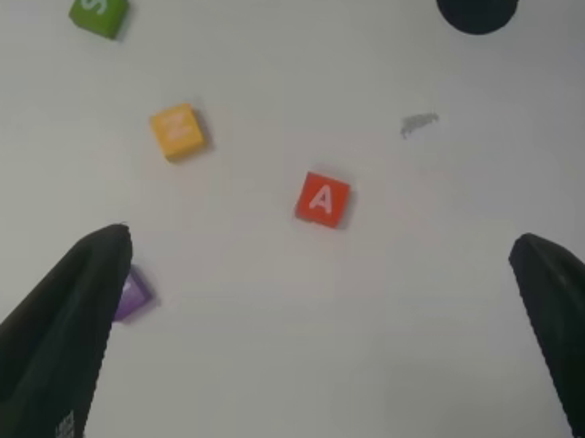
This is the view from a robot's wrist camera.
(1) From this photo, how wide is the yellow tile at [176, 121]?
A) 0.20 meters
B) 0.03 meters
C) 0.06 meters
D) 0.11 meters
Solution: B)
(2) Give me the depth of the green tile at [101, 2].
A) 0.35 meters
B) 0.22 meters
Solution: A)
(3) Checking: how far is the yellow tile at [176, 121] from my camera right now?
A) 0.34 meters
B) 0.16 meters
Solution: A)
